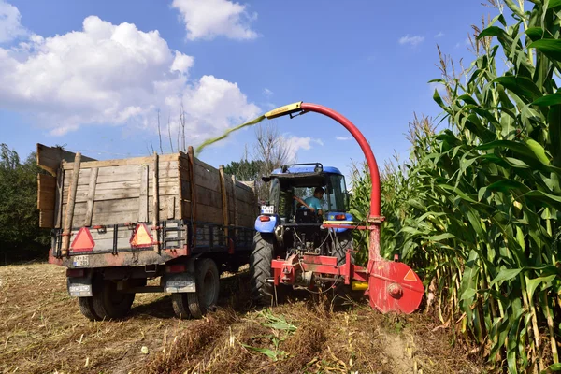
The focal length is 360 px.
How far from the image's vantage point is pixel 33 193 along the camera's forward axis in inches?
670

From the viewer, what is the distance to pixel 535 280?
225cm

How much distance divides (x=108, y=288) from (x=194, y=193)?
1.94 meters

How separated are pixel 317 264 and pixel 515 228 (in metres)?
2.47

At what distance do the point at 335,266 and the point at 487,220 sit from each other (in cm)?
198

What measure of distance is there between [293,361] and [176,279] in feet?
7.17

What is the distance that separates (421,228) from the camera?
397 centimetres

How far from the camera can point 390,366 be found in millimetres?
3143

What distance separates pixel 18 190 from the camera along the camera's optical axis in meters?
17.0

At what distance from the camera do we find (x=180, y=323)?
489 centimetres

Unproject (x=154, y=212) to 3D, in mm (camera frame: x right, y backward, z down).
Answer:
(-1648, -4742, 337)

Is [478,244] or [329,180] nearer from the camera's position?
[478,244]

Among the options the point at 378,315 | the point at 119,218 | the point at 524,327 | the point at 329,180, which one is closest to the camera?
the point at 524,327

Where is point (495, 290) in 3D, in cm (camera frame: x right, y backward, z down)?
(155, -261, 74)

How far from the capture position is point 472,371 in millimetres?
2928

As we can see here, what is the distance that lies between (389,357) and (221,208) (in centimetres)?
381

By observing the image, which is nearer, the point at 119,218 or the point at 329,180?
the point at 119,218

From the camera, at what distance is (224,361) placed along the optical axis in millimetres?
3264

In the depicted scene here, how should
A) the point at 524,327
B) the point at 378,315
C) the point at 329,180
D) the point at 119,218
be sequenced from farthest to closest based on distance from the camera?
the point at 329,180
the point at 119,218
the point at 378,315
the point at 524,327

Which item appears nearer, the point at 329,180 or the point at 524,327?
the point at 524,327

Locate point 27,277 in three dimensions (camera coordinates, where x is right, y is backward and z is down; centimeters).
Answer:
(-733, -1048, 261)

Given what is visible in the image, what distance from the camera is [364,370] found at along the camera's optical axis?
3.08 meters

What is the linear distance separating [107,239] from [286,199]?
10.1 ft
